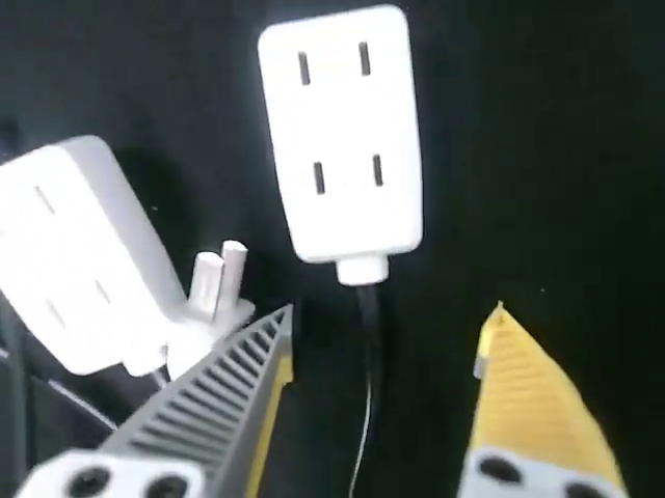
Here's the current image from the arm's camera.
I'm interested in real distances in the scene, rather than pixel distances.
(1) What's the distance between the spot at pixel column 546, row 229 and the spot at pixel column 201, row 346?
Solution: It's about 3.5 inches.
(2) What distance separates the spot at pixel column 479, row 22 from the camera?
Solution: Approximately 4.2 inches.
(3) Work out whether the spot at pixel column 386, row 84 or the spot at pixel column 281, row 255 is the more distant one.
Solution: It would be the spot at pixel column 281, row 255.
